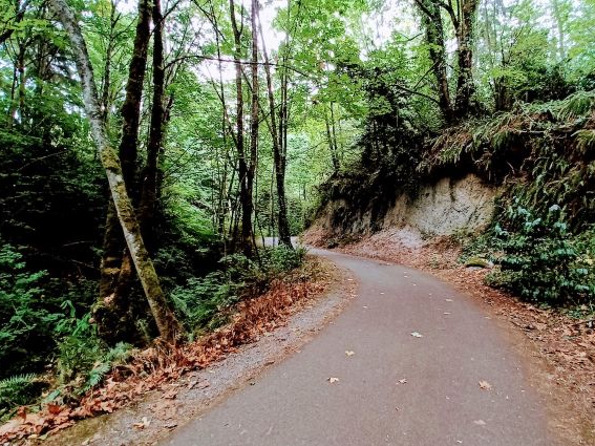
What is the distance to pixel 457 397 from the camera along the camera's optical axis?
390cm

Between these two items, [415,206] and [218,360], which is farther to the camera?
[415,206]

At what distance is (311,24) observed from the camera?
13.7 m

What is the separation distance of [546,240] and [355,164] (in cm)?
1564

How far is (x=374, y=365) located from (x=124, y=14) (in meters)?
16.0

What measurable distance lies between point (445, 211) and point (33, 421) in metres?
14.5

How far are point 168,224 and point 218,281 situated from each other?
395 cm

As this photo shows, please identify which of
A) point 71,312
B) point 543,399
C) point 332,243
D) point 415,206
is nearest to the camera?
point 543,399

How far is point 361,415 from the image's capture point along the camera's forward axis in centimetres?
369

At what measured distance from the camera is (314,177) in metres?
32.6

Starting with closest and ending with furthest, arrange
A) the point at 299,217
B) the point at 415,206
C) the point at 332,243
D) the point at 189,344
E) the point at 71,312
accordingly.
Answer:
the point at 189,344
the point at 71,312
the point at 415,206
the point at 332,243
the point at 299,217

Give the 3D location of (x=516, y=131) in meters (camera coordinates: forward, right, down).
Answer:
(11.43, 7.88, -3.27)

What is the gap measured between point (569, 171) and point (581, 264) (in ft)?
14.1

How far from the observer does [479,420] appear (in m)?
3.49

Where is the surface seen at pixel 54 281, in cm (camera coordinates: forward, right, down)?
(980, -648, 158)

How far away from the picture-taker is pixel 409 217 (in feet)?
55.5

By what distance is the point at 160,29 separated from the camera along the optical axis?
7710 millimetres

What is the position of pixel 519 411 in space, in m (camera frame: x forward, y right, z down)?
(3.59, 2.52, 2.13)

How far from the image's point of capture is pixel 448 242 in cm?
1362

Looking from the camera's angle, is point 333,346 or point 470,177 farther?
point 470,177

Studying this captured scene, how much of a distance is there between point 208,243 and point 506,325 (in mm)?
12267

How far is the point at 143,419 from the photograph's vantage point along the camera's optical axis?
398cm

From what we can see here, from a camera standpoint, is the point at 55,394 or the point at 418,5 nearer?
the point at 55,394
